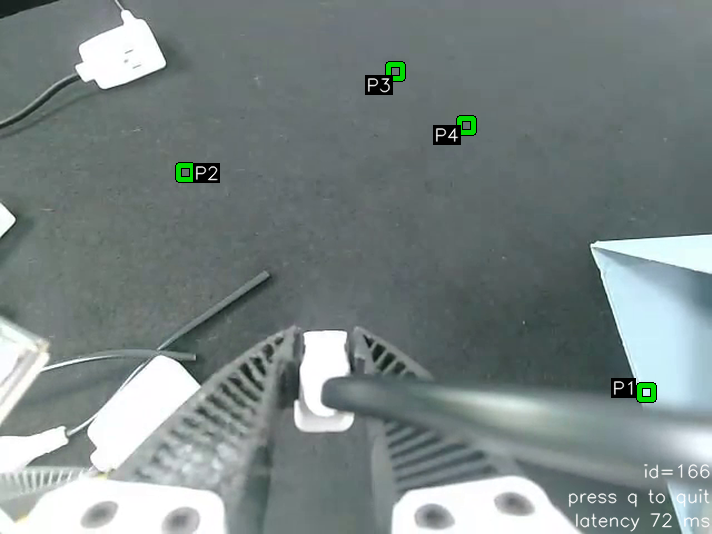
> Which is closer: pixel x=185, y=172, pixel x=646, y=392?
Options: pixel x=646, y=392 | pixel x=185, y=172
pixel x=646, y=392
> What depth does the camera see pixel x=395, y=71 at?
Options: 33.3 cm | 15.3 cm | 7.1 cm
33.3 cm
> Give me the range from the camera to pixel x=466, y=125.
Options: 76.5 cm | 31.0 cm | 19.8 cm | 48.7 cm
31.0 cm
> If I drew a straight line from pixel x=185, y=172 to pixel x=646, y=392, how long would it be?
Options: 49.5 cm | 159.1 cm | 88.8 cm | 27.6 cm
27.6 cm
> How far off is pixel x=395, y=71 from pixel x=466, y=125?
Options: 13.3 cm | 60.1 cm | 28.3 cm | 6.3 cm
6.3 cm
